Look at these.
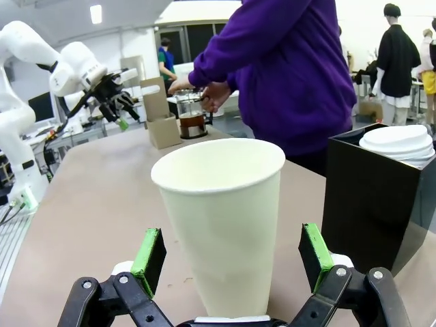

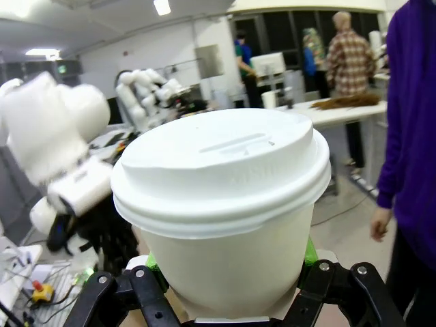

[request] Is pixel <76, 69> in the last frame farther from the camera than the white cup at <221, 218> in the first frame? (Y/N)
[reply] Y
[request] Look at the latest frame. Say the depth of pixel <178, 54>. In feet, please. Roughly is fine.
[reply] about 19 ft
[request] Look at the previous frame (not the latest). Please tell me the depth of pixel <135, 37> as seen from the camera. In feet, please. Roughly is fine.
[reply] about 19 ft
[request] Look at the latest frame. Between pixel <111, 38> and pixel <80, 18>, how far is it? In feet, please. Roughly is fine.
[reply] about 9 ft
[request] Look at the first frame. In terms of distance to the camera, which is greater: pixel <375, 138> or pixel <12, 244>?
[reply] pixel <12, 244>
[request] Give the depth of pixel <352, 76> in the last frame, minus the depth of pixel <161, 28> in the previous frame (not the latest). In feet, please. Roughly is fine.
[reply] -13 ft
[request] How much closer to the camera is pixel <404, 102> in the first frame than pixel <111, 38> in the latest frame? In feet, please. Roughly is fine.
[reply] 11 ft
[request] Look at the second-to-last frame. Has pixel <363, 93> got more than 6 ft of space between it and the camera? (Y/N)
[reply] Y
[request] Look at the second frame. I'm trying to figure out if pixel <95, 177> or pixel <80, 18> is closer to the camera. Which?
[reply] pixel <95, 177>
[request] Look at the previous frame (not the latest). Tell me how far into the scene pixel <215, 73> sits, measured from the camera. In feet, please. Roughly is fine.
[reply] about 2 ft
